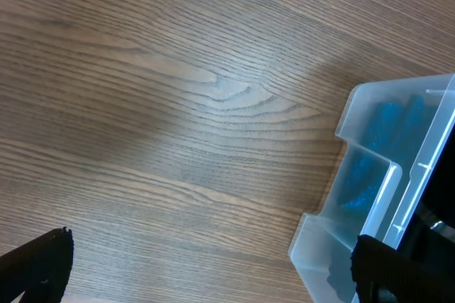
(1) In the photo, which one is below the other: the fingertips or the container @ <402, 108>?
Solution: In the photo, the fingertips are below the container @ <402, 108>.
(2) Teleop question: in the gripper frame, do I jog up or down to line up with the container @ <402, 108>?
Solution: Shift down.
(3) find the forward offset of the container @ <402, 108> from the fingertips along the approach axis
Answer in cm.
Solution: Approx. 22.9 centimetres.
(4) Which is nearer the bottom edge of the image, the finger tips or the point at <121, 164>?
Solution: The finger tips are closer to the bottom edge than the point at <121, 164>.
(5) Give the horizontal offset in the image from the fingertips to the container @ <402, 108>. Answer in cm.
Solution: Looks like 20.9 centimetres right.
